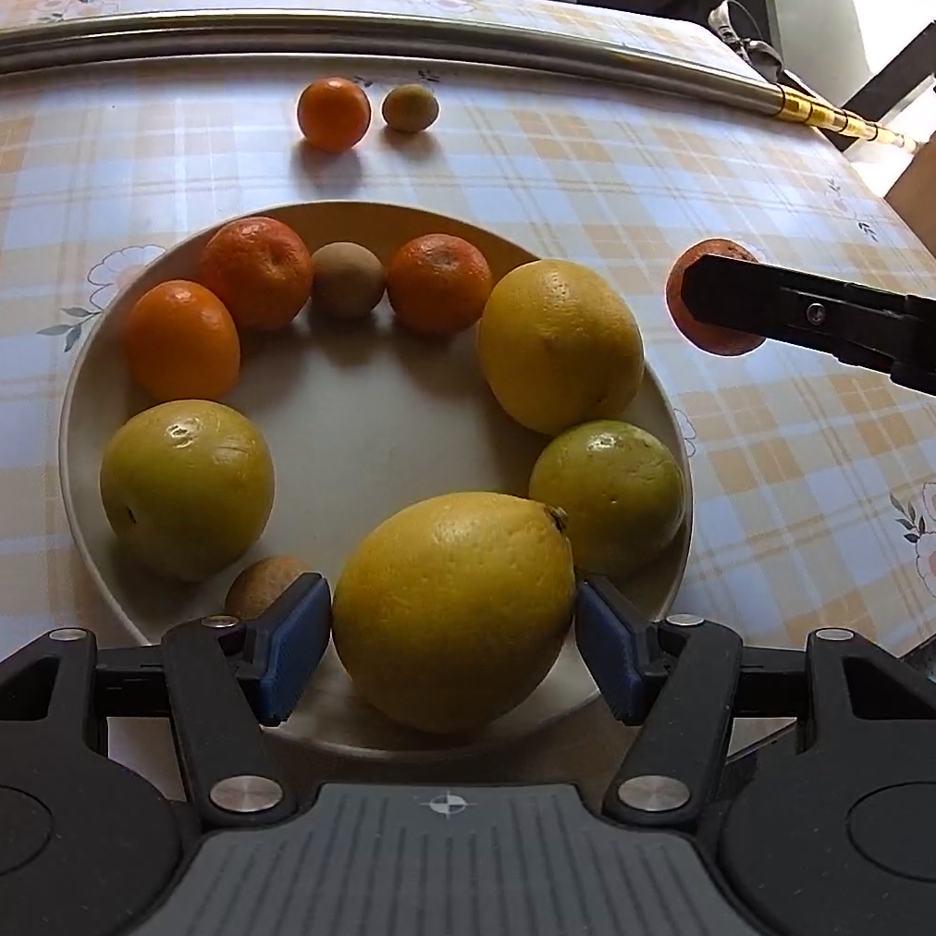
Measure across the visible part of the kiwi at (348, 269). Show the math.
True size ~ 2.8 cm
Endpoints: (347, 321), (349, 242)
Size in the image = sqrt((349 - 347)**2 + (321 - 242)**2) = 79 px
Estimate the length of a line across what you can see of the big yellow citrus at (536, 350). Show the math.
True size ~ 5.2 cm
Endpoints: (480, 367), (635, 322)
Size in the image = sqrt((635 - 480)**2 + (367 - 322)**2) = 161 px
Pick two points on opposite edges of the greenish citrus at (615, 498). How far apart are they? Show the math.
True size ~ 4.7 cm
Endpoints: (570, 429), (656, 560)
Size in the image = sqrt((656 - 570)**2 + (560 - 429)**2) = 157 px
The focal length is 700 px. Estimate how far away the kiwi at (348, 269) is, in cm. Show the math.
Distance from the camera = focal length * true size / size in the image = 700 * 2.8 / 79 = 24.8 cm
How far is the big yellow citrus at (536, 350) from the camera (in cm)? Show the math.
Distance from the camera = focal length * true size / size in the image = 700 * 5.2 / 161 = 22.6 cm
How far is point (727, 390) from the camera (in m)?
0.291
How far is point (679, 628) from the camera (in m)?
0.100
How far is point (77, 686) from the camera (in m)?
0.075
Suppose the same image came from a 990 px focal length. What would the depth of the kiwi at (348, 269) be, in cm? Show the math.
Distance from the camera = focal length * true size / size in the image = 990 * 2.8 / 79 = 35.1 cm
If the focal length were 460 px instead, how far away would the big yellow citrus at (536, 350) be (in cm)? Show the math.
Distance from the camera = focal length * true size / size in the image = 460 * 5.2 / 161 = 14.9 cm
